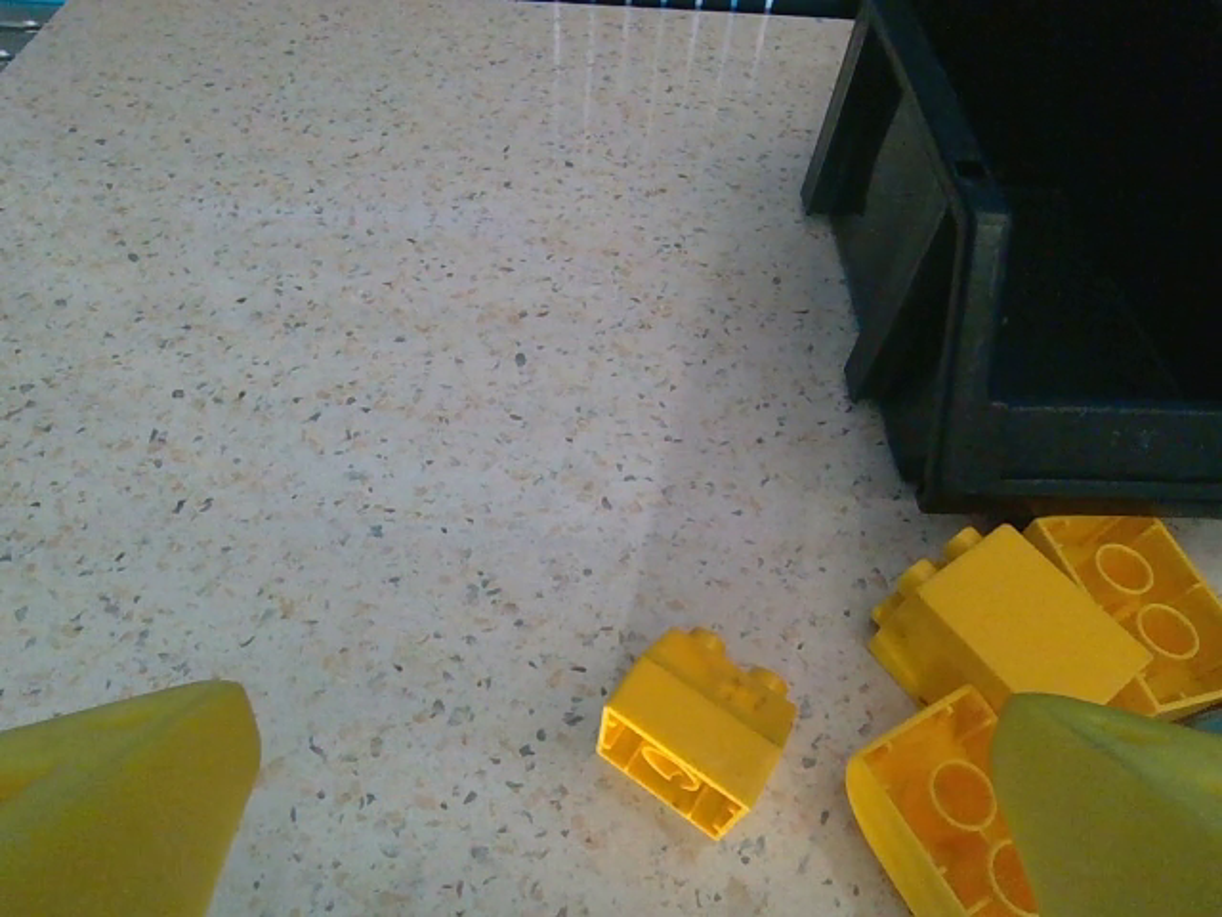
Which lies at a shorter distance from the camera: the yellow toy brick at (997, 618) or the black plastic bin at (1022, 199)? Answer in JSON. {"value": "yellow toy brick"}
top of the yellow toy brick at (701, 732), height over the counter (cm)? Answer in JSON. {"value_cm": 3.2}
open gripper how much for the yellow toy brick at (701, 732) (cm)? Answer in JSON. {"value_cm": 3.1}
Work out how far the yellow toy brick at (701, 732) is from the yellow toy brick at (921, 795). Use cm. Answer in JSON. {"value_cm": 4.5}
